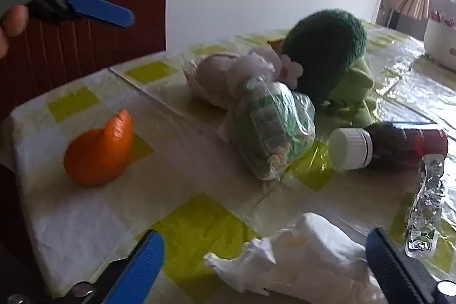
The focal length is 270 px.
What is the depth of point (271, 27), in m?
0.820
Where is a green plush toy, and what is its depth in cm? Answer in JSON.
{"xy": [326, 50], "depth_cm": 22.7}
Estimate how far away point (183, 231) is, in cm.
15.0
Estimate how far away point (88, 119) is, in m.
0.220
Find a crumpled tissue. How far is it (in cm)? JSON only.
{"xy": [307, 269], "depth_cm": 11.4}
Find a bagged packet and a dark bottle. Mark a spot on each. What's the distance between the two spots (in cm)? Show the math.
Bagged packet: at (272, 129), depth ~ 17.6 cm
Dark bottle: at (390, 144), depth ~ 19.1 cm
Offset across the image ~ 9.2 cm
Depth offset = 19.1 - 17.6 = 1.5 cm
Distance = sqrt(offset across the image**2 + depth offset**2) = sqrt(9.2**2 + 1.5**2) = 9.3 cm
